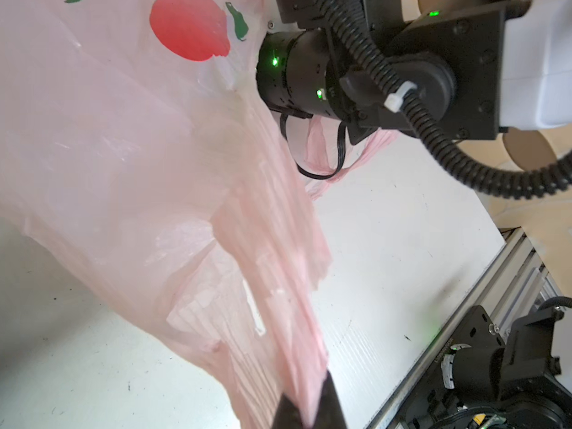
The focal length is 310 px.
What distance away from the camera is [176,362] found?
0.260m

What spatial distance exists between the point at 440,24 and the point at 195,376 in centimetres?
28.4

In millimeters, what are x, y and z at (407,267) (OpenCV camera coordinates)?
(160, 65, 388)

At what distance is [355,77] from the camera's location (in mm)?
165

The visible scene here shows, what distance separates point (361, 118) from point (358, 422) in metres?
0.277

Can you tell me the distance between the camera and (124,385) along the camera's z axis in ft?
0.800

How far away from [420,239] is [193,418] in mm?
330

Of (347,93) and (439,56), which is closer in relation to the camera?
(439,56)

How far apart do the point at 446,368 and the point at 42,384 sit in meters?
0.373

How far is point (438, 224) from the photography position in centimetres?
43.6

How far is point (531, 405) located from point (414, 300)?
0.492 feet

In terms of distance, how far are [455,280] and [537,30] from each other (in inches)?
14.40

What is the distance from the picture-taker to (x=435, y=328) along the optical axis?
37.4 centimetres

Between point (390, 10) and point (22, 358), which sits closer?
point (390, 10)

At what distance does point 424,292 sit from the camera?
1.266 feet

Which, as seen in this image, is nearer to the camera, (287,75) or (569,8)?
(569,8)

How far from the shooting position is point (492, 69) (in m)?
0.129

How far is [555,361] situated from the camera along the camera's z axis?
8.90 inches

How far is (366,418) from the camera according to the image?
1.000ft

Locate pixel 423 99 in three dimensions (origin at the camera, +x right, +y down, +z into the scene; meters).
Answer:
(0.066, -0.052, 0.142)

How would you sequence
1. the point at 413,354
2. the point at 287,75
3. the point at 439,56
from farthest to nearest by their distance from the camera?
the point at 413,354 → the point at 287,75 → the point at 439,56

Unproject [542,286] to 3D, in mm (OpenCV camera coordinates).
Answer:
(443, 115, 490)

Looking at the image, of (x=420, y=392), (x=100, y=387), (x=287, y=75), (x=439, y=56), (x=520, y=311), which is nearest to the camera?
(x=439, y=56)
